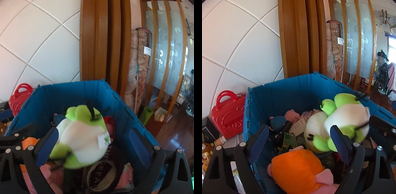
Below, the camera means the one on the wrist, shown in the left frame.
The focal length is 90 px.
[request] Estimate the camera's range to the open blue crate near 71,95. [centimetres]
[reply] ~55.4 centimetres.
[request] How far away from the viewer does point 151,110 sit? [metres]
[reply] ~1.084 metres.
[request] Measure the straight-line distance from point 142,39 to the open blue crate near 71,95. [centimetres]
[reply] ~95.8 centimetres.
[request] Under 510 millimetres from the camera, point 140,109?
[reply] Nope.
